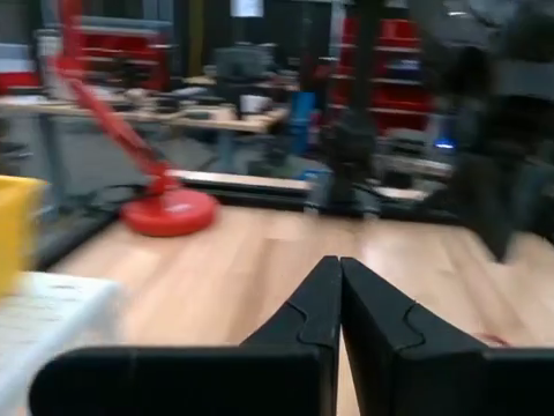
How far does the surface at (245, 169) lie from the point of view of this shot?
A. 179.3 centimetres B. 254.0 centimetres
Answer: B.
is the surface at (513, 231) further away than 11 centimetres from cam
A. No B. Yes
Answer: B.
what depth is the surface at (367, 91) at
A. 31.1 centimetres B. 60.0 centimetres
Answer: B.
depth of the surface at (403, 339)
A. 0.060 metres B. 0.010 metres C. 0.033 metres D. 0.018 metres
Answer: A.
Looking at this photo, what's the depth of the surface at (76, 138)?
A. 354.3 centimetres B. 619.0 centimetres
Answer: A.
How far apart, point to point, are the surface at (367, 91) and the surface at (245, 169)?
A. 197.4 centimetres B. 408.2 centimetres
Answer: A.
